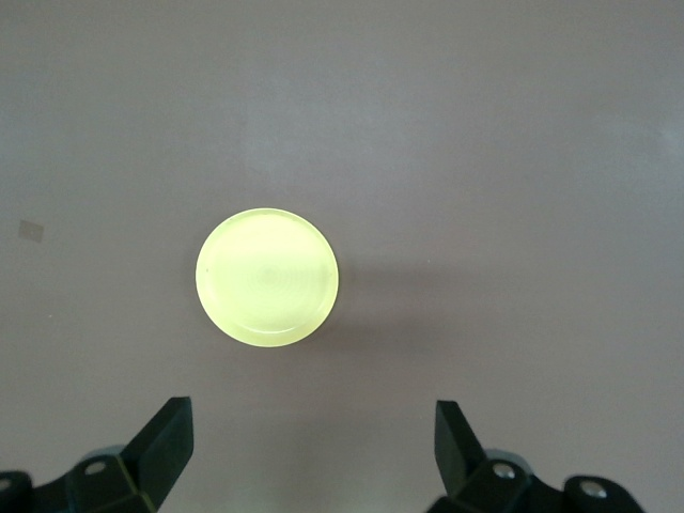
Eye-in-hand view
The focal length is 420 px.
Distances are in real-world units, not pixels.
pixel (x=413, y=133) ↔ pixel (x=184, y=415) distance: 46.7 cm
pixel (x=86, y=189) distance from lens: 53.3 cm
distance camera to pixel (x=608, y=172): 54.6 cm
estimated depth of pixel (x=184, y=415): 14.4 cm
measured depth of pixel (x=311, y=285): 55.6 cm
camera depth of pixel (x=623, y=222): 55.7 cm
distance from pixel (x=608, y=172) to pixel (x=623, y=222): 7.2 cm
